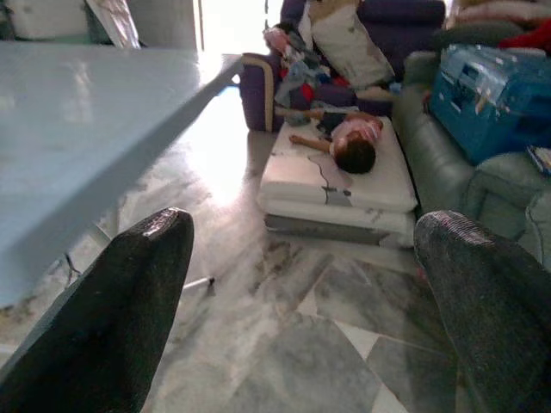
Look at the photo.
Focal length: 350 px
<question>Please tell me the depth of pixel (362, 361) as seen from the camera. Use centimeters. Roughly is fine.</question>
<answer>88</answer>
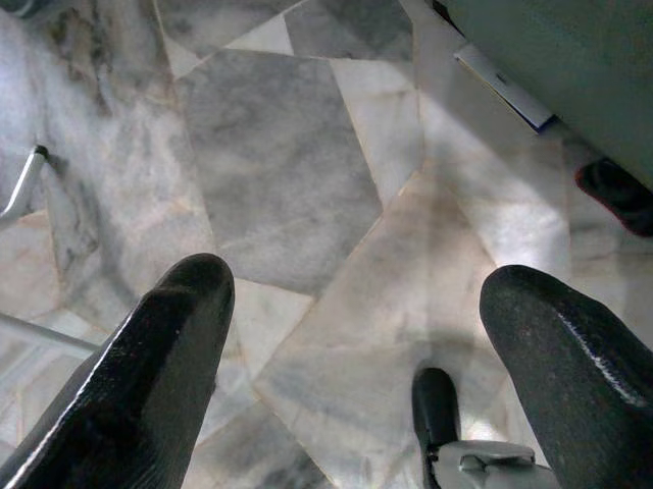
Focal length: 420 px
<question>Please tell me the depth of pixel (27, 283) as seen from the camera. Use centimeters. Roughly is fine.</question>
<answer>76</answer>
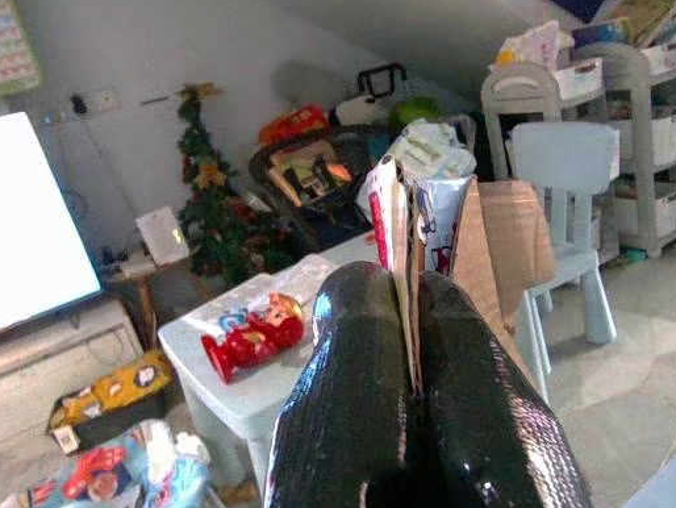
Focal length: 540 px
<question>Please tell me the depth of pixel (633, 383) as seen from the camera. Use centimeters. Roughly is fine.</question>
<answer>116</answer>
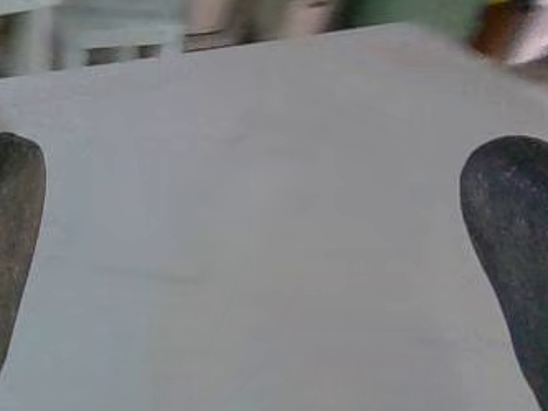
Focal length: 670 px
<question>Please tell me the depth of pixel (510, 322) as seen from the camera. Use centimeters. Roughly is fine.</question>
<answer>10</answer>
